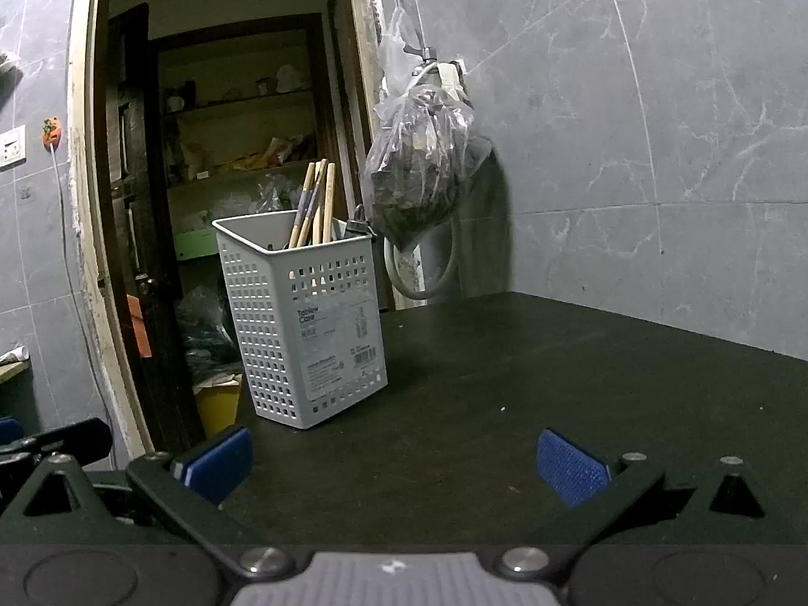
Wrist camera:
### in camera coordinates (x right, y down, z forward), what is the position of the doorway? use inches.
(-35.5, -58.4, 73.5)

